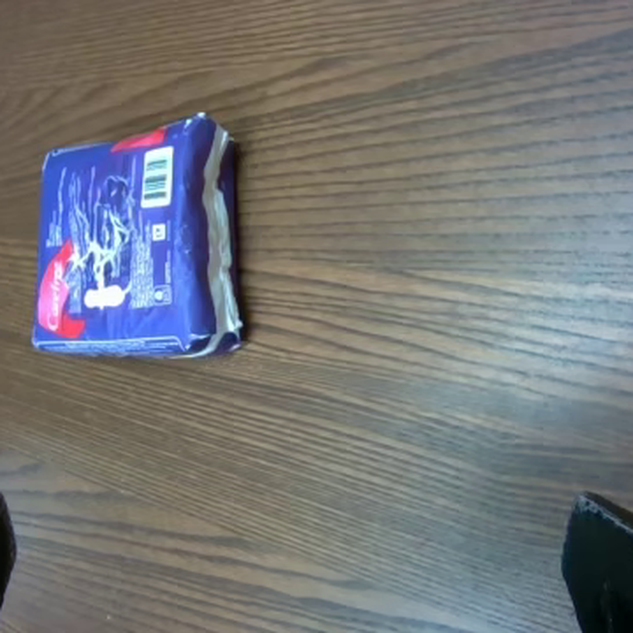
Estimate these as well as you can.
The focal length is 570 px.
Does a band rising from the image's bottom edge touch the barcode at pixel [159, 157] before it touches the purple packet at pixel [136, 254]?
Answer: no
If the gripper moved right, as seen from its wrist camera, would that carry it toward the purple packet at pixel [136, 254]?
Answer: no
Seen from the camera, would moving rightward make the gripper's sideways miss of the barcode worse?
Answer: yes
Scanning this image right to left, as in Arabic, would you reach the barcode after or before the centre?
Answer: after
